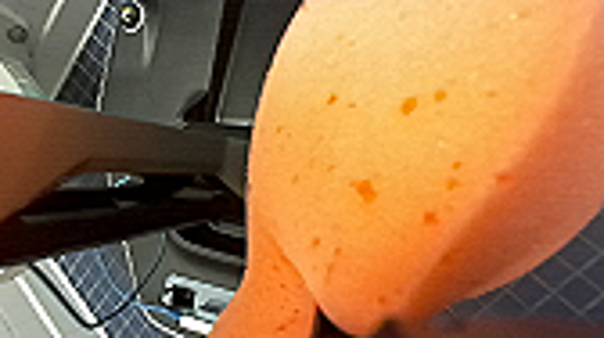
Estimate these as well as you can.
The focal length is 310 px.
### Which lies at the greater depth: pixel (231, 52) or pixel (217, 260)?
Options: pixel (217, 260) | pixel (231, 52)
pixel (231, 52)

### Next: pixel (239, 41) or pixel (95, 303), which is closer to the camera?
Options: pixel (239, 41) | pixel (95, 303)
pixel (239, 41)

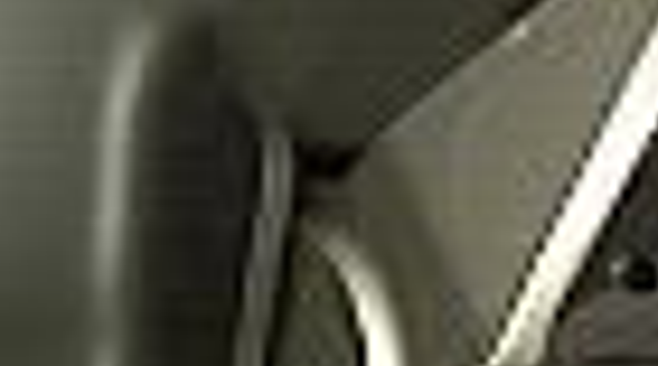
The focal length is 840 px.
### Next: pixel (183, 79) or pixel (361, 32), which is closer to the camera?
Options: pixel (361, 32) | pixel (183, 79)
pixel (183, 79)

